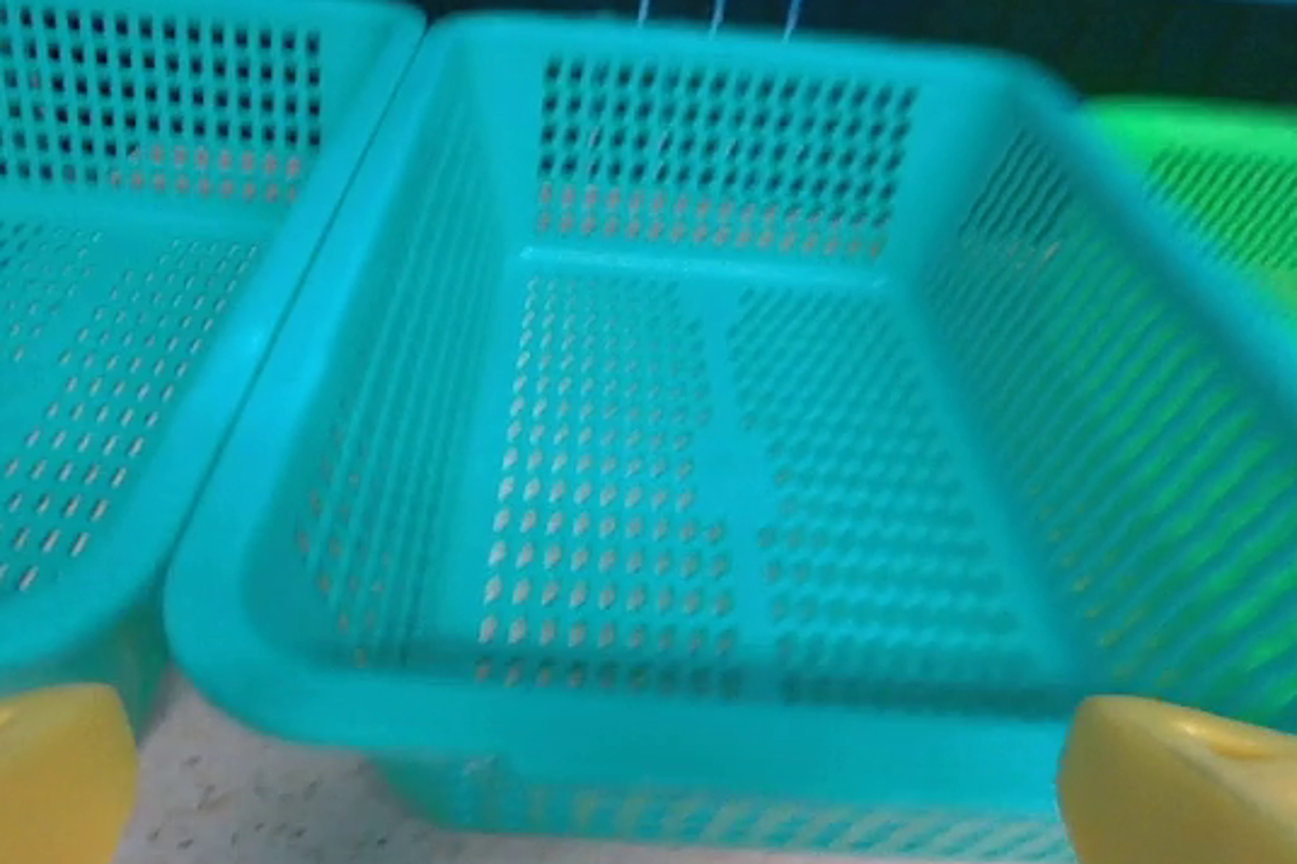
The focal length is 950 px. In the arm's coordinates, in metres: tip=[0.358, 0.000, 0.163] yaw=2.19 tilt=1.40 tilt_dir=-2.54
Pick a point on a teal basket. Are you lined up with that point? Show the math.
Teal basket: at (751, 419)
Spot straight below the gripper: below the picture
Offset right in the picture ≈ 0.076 m
Offset up in the picture ≈ 0.238 m
Picture right, in the arm's axes = (cos(yaw), sin(yaw)) = (cos(2.19), sin(2.19)) = (-0.580, 0.814)
Picture up, in the arm's axes = (-sin(yaw), cos(yaw)) = (-0.814, -0.580)
Move = offset right · picture right + offset up · picture up = 0.076 · (-0.580, 0.814) + 0.238 · (-0.814, -0.580) = (-0.238, -0.076) m
Goal = tip + move = (0.358, 0.000) + (-0.238, -0.076) = (0.120, -0.076) m
Length of the move = √((-0.238)² + (-0.076)²) = 0.250 m
Lined up (within 0.02 m)? 0.250 ≥ 0.02, so no
